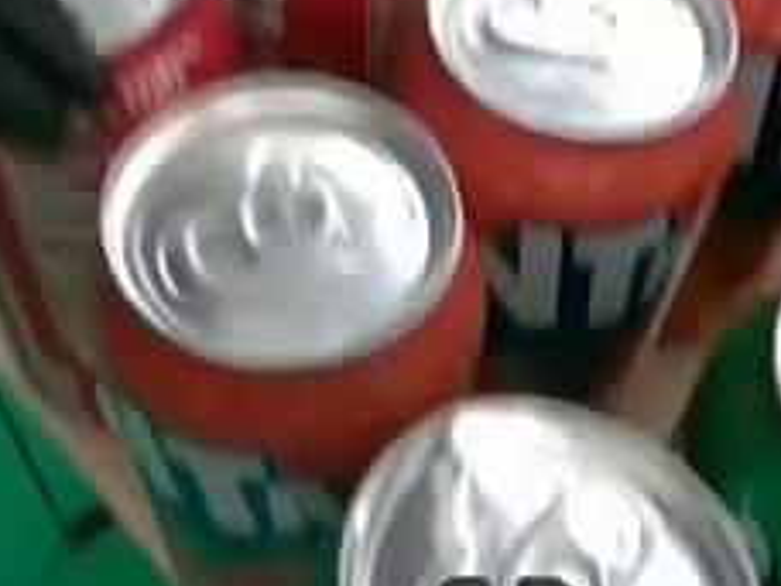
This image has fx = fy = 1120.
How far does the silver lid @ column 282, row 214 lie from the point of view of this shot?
The silver lid @ column 282, row 214 sits about 6.6 inches away.
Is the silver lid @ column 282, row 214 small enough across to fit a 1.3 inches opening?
No.
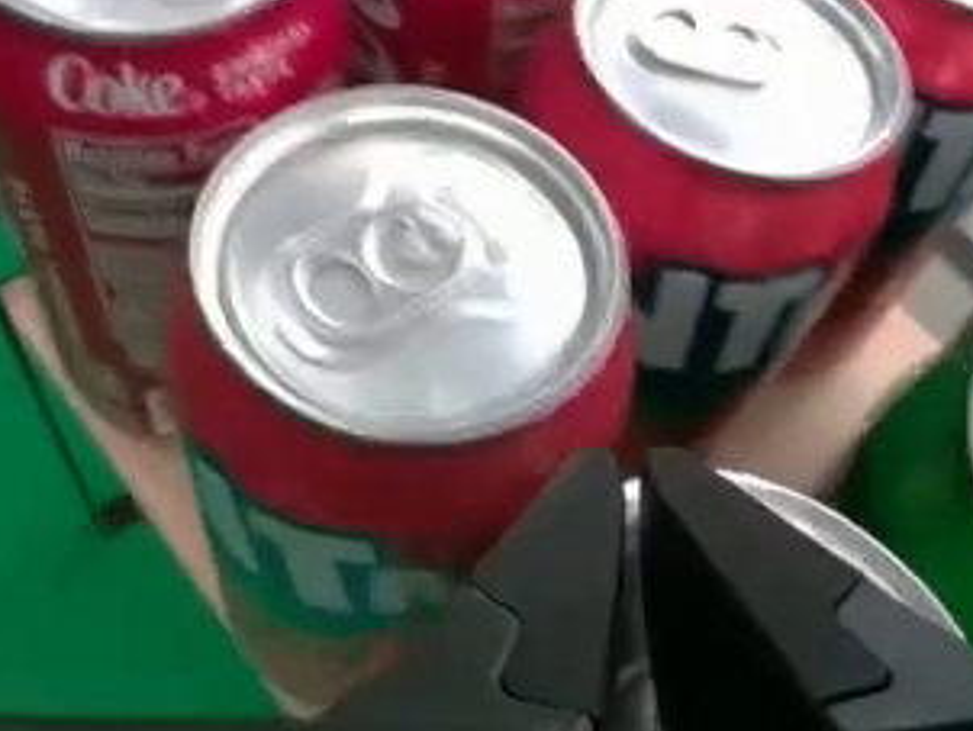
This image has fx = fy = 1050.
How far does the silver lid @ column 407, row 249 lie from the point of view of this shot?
The silver lid @ column 407, row 249 sits about 5.1 inches away.
